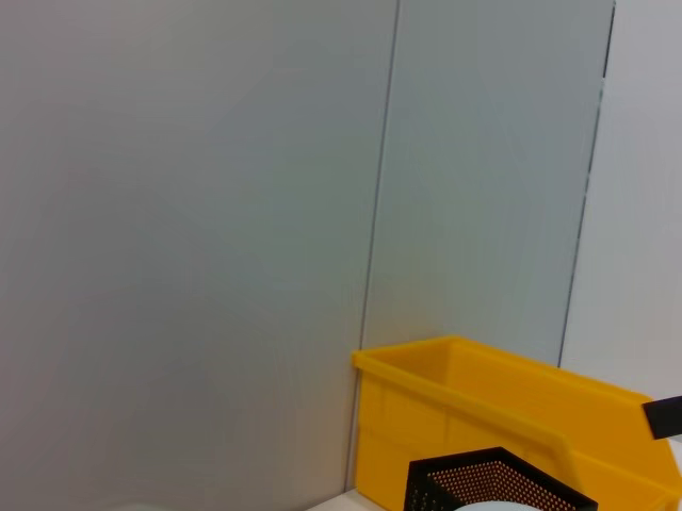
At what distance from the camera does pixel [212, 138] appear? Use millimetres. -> 388mm.
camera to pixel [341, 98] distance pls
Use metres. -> 0.462m.
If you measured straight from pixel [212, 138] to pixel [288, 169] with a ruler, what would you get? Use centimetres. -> 6.4cm.
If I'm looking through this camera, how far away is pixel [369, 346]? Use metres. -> 0.533m.
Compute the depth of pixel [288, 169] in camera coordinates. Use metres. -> 0.435m.
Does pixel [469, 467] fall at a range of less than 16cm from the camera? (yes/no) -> No.
